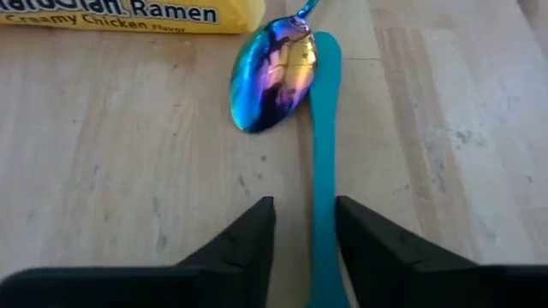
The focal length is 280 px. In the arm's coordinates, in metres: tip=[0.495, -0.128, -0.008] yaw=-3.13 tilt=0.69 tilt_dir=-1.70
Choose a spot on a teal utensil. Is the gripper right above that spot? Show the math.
Teal utensil: at (328, 294)
Spot straight below the gripper: (301, 205)
Error right in the picture: about 0.010 m
Error up in the picture: about -0.032 m
Picture right, in the arm's axes = (cos(yaw), sin(yaw)) = (cos(-3.13), sin(-3.13)) = (-1.000, -0.012)
Picture up, in the arm's axes = (-sin(yaw), cos(yaw)) = (0.012, -1.000)
Move = error right * picture right + error up * picture up = 0.010 * (-1.000, -0.012) + (-0.032) * (0.012, -1.000) = (-0.010, 0.032) m
New position = tip + move = (0.495, -0.128) + (-0.010, 0.032) = (0.485, -0.096) m
Length of the move = sqrt((-0.010)^2 + 0.032^2) = 0.034 m
Lined up (within 0.02 m)? 0.034 >= 0.02, so no
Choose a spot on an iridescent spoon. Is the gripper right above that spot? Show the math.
Iridescent spoon: at (275, 65)
Spot straight below the gripper: (301, 205)
Error right in the picture: about -0.011 m
Error up in the picture: about 0.058 m
Picture right, in the arm's axes = (cos(yaw), sin(yaw)) = (cos(-3.13), sin(-3.13)) = (-1.000, -0.012)
Picture up, in the arm's axes = (-sin(yaw), cos(yaw)) = (0.012, -1.000)
Move = error right * picture right + error up * picture up = -0.011 * (-1.000, -0.012) + 0.058 * (0.012, -1.000) = (0.012, -0.058) m
New position = tip + move = (0.495, -0.128) + (0.012, -0.058) = (0.507, -0.186) m
Length of the move = sqrt(0.012^2 + (-0.058)^2) = 0.059 m
Lined up (within 0.02 m)? 0.059 >= 0.02, so no
